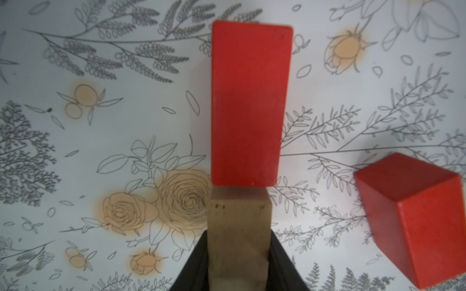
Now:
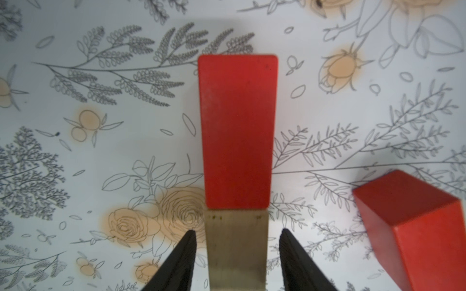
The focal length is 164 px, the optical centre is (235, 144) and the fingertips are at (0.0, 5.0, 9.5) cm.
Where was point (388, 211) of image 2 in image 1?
[391, 188]
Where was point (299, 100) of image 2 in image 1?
[304, 80]
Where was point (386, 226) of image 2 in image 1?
[390, 203]
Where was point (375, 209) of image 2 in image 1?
[378, 188]
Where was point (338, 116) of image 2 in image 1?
[341, 97]
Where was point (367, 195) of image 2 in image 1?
[368, 176]
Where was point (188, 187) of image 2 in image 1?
[190, 169]
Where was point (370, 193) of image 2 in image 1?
[372, 174]
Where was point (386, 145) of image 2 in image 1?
[387, 128]
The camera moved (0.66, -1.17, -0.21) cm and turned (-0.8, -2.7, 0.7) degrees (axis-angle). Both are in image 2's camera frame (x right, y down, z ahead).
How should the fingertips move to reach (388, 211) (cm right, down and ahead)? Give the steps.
Match in image 1: (391, 188)
Lens distortion: small
Without the rotation = (391, 188) rotated by (0.8, 2.7, -0.7) degrees = (406, 186)
Parallax in y = 186 − 211 = -25 px
Pixels from centre = 186 − 144 = 42 px
Depth = (focal length × move down − pixels from centre × move ahead) / parallax = (164 × (-1.17) − 42 × (-0.21)) / (-25) = (-191.88 − (-8.82)) / (-25) = -183.06 / (-25) = 7.3 cm
Right of the camera ≈ 6.8 cm
Down from the camera ≈ 2.8 cm
Offset = (right, down, depth) − fingertips = (6.8, 2.8, 7.3) − (0.0, 5.0, 9.5) = (6.8, -2.2, -2.2) cm
Between the fingers? no
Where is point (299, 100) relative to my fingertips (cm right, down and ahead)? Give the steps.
Match in image 1: (304, 80)
Lens distortion: small
Without the rotation = (304, 80) rotated by (0.8, 2.7, -0.7) degrees = (313, 75)
Parallax in y = 75 − 100 = -25 px
Pixels from centre = 75 − 144 = -69 px
Depth = (focal length × move down − pixels from centre × move ahead) / parallax = (164 × (-1.17) − (-69) × (-0.21)) / (-25) = (-191.88 − 14.49) / (-25) = -206.37 / (-25) = 8.3 cm
Right of the camera = (x − centre x) × depth / focal length = (299 − 235) × 8.3 / 164 = 3.2 cm
Down from the camera = (y − centre y) × depth / focal length = (100 − 144) × 8.3 / 164 = -2.2 cm
Offset = (right, down, depth) − fingertips = (3.2, -2.2, 8.3) − (0.0, 5.0, 9.5) = (3.2, -7.2, -1.2) cm
Between the fingers? no
